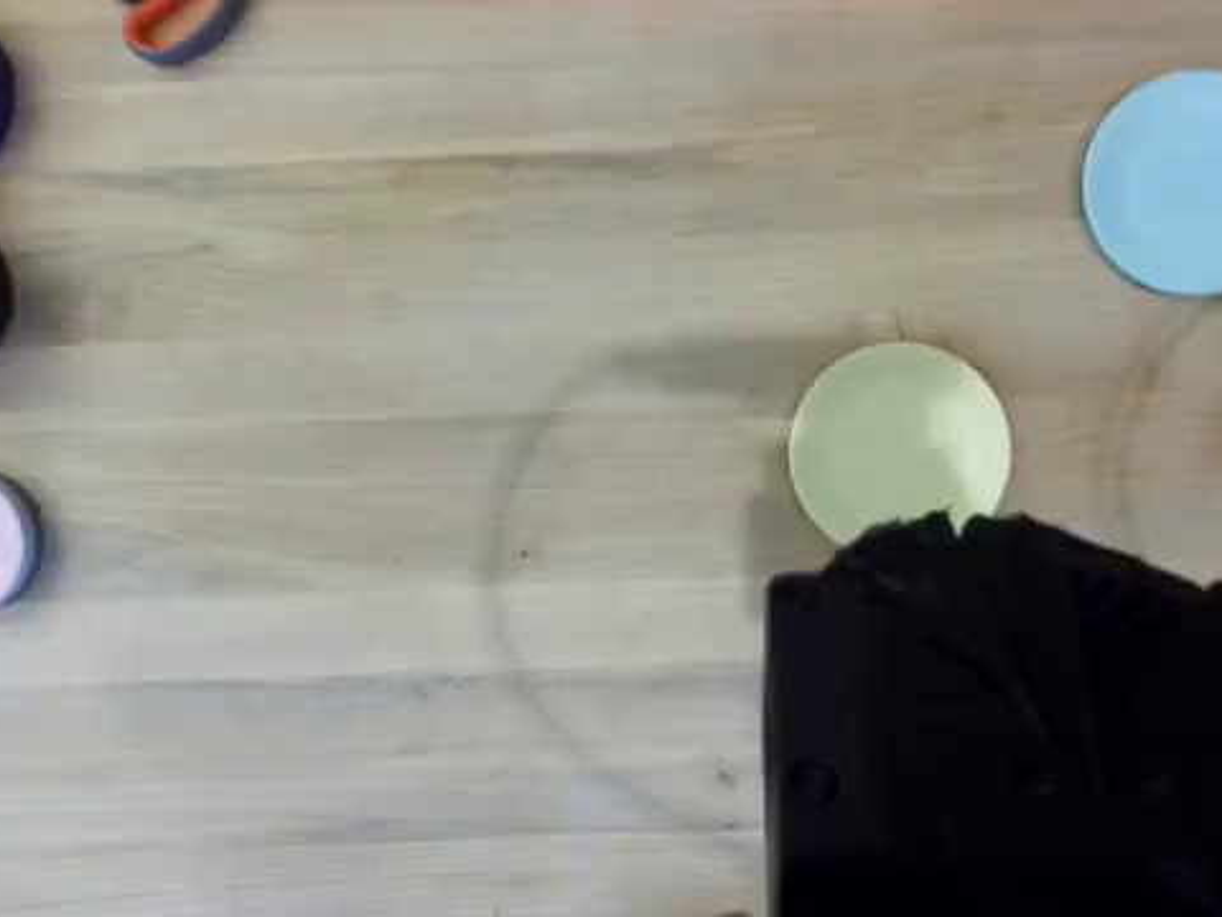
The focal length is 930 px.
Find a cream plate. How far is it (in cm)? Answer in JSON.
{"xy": [899, 439], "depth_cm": 49.0}
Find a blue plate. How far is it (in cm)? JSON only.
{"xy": [1195, 182], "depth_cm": 47.9}
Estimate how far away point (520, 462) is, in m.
0.495
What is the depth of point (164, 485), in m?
0.498
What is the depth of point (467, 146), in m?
0.489
